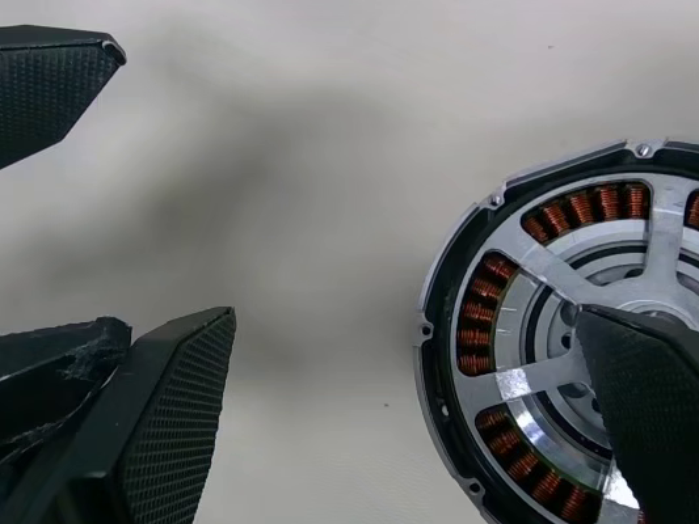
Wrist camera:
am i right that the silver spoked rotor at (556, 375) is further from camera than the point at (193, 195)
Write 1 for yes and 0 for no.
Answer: 0
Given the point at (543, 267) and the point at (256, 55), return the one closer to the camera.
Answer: the point at (543, 267)
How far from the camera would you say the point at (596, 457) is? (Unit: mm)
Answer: 95 mm
